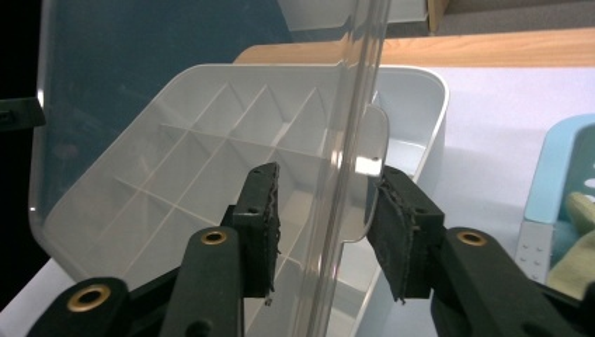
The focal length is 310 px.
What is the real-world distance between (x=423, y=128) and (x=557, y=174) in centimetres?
12.4

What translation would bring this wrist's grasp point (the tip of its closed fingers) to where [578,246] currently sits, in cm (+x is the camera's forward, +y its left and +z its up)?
(2.9, -12.3, -3.0)

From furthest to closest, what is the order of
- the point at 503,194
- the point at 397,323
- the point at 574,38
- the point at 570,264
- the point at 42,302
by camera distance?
the point at 42,302 > the point at 574,38 > the point at 503,194 > the point at 397,323 > the point at 570,264

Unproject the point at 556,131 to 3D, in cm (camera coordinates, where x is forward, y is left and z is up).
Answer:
(14.7, -12.6, 1.8)

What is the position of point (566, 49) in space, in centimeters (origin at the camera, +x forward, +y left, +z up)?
(29.7, -26.4, 11.6)

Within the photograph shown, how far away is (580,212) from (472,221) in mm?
75

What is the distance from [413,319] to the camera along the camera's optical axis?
7.62 inches

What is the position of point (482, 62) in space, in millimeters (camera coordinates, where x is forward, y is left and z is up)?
(330, -202, 116)

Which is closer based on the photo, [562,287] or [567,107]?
[562,287]

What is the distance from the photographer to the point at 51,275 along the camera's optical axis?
358 millimetres

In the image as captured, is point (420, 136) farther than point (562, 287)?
Yes

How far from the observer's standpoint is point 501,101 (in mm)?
269

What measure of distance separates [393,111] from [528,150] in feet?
0.344

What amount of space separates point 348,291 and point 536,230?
126mm

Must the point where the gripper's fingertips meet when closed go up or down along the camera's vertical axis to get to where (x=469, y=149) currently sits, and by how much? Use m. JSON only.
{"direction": "up", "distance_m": 0.022}

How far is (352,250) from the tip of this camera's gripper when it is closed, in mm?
138

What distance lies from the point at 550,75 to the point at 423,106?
0.134 metres

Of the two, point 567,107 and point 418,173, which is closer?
point 418,173

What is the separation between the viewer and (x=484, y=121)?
0.861ft

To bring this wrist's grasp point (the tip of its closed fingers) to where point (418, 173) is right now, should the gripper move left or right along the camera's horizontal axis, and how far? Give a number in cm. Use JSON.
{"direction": "right", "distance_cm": 5.8}

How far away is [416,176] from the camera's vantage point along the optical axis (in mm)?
166

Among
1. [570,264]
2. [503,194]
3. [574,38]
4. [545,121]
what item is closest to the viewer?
[570,264]

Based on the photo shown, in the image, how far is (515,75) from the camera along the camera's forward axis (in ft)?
0.922

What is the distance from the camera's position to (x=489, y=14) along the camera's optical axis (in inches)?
49.47

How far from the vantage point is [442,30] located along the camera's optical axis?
4.307ft

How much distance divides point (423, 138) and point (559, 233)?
0.127m

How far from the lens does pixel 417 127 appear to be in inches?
10.07
